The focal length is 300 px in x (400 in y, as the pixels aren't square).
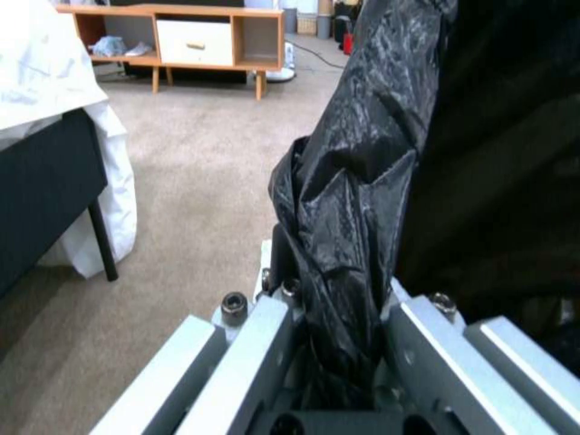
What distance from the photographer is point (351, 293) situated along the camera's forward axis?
9.2 cm

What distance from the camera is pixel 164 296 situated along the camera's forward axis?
0.735m

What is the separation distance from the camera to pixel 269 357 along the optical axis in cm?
7.8

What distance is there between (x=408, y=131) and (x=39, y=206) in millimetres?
646

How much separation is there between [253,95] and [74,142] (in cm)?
150.2

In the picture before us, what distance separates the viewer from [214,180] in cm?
115.4

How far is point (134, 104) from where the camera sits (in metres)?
1.793

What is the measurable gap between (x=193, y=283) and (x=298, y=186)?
2.369 feet

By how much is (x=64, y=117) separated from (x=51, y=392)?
0.397 metres

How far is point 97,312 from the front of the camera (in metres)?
0.692

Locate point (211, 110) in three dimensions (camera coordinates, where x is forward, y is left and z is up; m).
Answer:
(1.755, 0.473, 0.470)

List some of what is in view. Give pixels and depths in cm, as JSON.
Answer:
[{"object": "black bag", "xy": [351, 212], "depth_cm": 9.5}]

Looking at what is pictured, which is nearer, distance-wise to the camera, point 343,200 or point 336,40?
point 343,200

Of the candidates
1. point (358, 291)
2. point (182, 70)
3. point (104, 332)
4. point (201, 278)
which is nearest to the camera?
point (358, 291)

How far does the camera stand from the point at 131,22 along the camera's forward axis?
1.911 meters

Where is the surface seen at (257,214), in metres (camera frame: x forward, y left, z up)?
(1.002, 0.113, 0.001)

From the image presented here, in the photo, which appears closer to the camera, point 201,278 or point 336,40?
point 201,278

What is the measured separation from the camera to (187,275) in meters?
0.788
